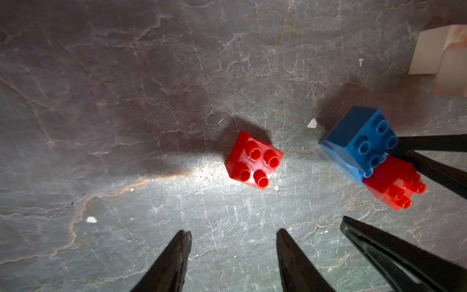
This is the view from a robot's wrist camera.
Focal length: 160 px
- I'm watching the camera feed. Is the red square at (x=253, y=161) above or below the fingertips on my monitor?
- Above
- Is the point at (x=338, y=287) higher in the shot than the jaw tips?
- No
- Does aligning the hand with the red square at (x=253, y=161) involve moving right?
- Yes
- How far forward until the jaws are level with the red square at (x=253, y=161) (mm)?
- 38 mm
